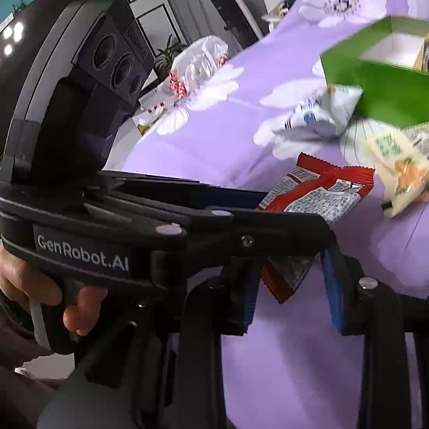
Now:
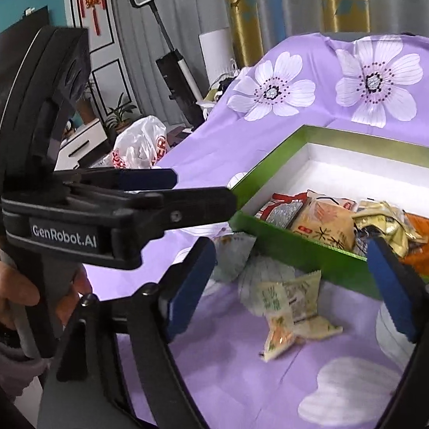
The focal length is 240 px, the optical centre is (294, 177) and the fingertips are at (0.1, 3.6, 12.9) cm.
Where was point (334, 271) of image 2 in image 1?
out of view
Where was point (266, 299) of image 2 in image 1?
[382, 148]
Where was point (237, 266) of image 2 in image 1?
[341, 122]
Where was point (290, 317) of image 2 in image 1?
[420, 155]
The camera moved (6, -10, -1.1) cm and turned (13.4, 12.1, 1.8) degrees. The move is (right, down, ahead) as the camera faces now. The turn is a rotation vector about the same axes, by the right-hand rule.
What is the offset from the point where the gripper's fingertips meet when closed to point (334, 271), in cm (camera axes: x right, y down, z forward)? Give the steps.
Match in image 1: out of view, so can't triangulate
Depth by eye ≈ 21.6 cm
Right of the camera ≈ 3.9 cm
Down from the camera ≈ 9.0 cm
Offset = (right, down, depth) - fingertips = (3.9, 9.0, 21.6) - (0.1, 3.6, 12.9) = (3.8, 5.4, 8.7) cm
Between the fingers? no
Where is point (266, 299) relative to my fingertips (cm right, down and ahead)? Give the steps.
Match in image 1: (382, 148)
Lens distortion: too large to triangulate
Depth by eye ≈ 21.1 cm
Right of the camera ≈ -2.7 cm
Down from the camera ≈ 11.9 cm
Offset = (right, down, depth) - fingertips = (-2.7, 11.9, 21.1) - (0.1, 3.6, 12.9) = (-2.8, 8.3, 8.2) cm
Between the fingers? no
